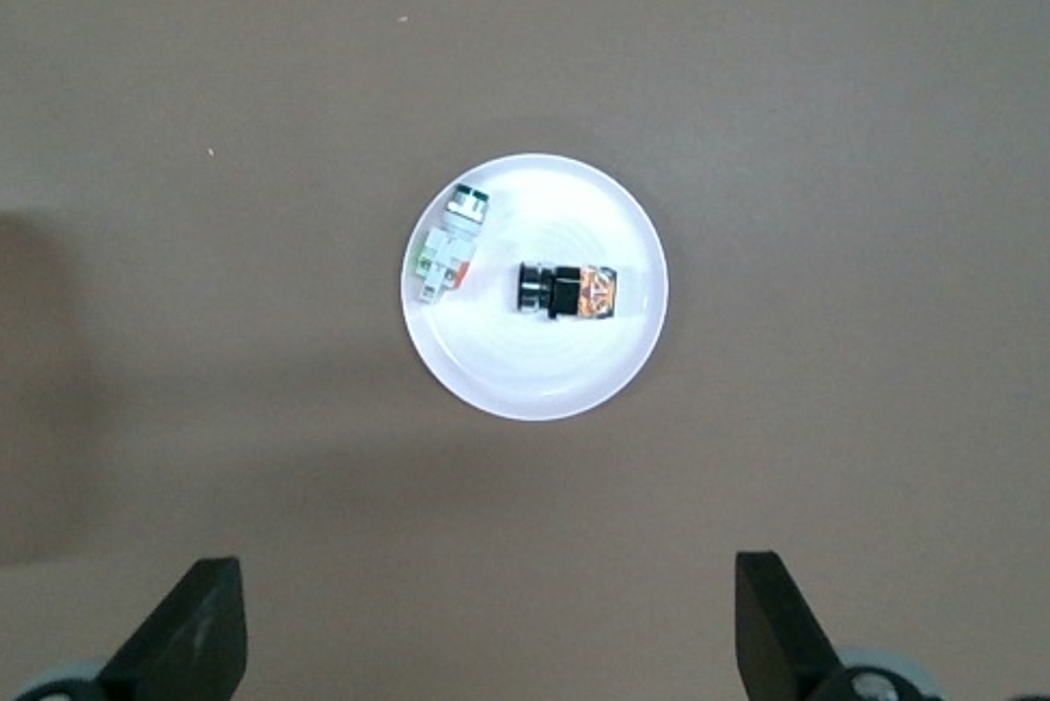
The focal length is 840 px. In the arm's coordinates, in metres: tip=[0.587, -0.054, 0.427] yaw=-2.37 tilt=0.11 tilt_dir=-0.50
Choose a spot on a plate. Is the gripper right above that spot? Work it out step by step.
Plate: pixel (518, 365)
Spot straight below the gripper: (544, 345)
Error right in the image: about -0.019 m
Error up in the image: about -0.015 m
Image right, in the arm's axes = (cos(yaw), sin(yaw)) = (cos(-2.37), sin(-2.37)) = (-0.717, -0.697)
Image up, in the arm's axes = (-sin(yaw), cos(yaw)) = (0.697, -0.717)
Move = error right * image right + error up * image up = -0.019 * (-0.717, -0.697) + (-0.015) * (0.697, -0.717) = (0.003, 0.024) m
Target = tip + move = (0.587, -0.054) + (0.003, 0.024) = (0.590, -0.030) m
Length of the move = sqrt(0.003^2 + 0.024^2) = 0.024 m
Lined up (within 0.02 m)? 0.024 >= 0.02, so no
